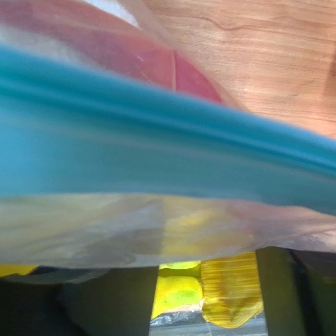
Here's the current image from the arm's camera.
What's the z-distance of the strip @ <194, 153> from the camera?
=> The z-distance from the camera to the strip @ <194, 153> is 8.8 cm.
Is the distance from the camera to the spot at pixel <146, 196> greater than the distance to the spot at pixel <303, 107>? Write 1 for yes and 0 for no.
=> 0
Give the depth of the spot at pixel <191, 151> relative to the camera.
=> The camera is separated from the spot at pixel <191, 151> by 8.8 cm.
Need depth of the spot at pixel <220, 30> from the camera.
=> The distance between the camera and the spot at pixel <220, 30> comes out to 21.3 cm.
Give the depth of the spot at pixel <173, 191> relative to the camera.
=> The distance from the camera to the spot at pixel <173, 191> is 9.8 cm.
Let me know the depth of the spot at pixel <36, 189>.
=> From the viewpoint of this photo, the spot at pixel <36, 189> is 9.9 cm away.
